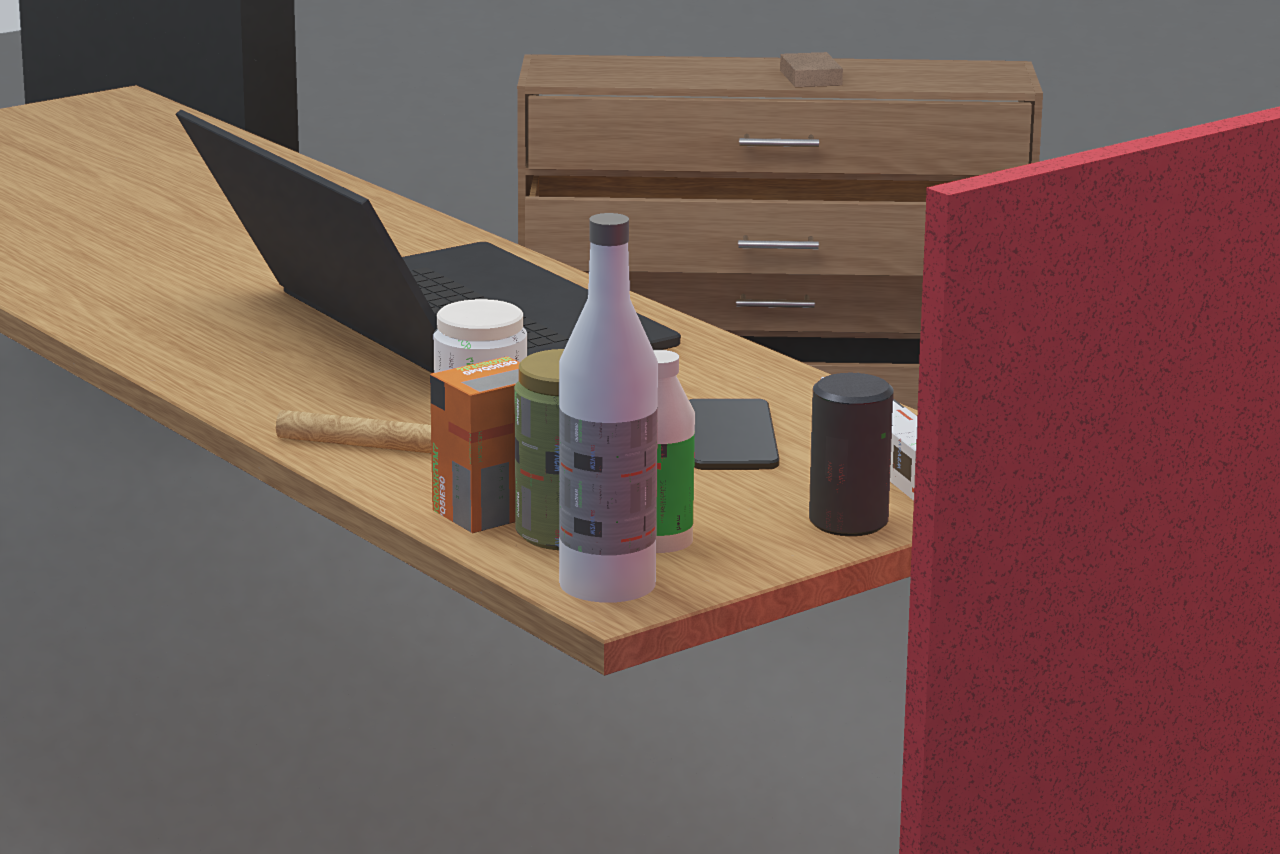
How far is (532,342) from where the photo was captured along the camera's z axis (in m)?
3.01

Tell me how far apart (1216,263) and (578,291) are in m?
1.10

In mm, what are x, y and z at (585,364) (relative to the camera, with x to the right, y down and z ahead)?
(-41, -48, 2415)

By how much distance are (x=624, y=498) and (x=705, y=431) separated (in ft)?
1.20

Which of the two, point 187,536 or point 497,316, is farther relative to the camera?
point 187,536

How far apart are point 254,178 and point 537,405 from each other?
1.922 feet

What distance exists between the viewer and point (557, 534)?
8.403 ft

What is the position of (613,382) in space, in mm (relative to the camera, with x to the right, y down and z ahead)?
(-20, -34, 2412)

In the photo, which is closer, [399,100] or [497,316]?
[497,316]

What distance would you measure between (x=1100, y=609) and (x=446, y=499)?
65.3cm

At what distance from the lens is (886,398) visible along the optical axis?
2571mm

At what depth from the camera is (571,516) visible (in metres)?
2.46

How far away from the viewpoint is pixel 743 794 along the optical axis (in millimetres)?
3729

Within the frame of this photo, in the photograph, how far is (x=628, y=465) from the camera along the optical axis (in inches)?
96.03

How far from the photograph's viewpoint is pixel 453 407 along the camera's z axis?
2586mm

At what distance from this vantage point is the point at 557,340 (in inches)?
118.66
